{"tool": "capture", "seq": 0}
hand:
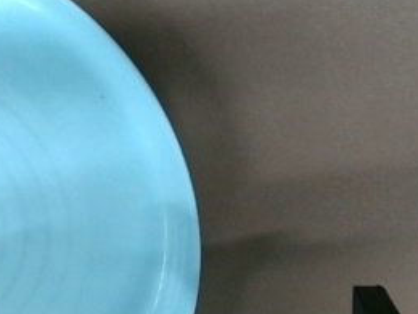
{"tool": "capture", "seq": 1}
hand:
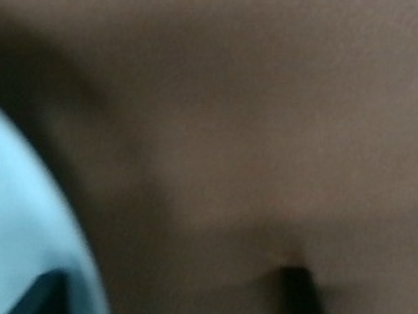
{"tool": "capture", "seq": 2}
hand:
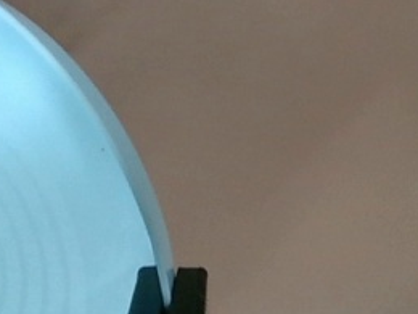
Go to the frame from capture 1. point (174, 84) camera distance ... 14.5cm
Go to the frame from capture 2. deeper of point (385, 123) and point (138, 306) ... point (385, 123)
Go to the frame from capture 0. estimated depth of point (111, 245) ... 20.4cm
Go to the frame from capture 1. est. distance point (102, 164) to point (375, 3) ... 7.4cm
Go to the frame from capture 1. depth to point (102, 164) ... 15.1cm
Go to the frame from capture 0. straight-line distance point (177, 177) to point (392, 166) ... 6.7cm
